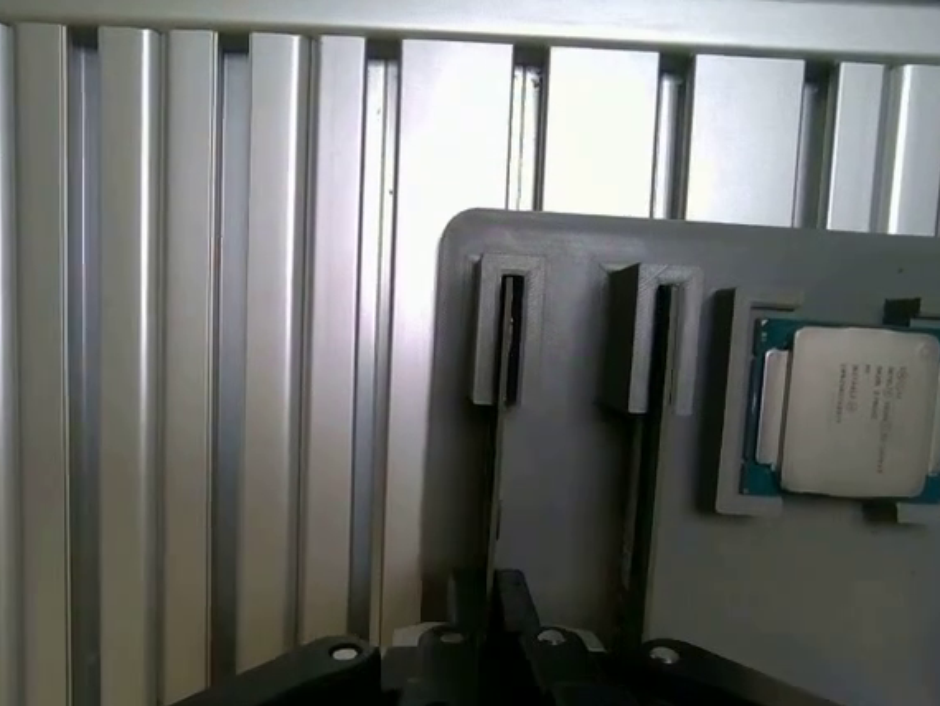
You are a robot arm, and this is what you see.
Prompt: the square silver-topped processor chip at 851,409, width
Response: approx. 4.0 centimeters

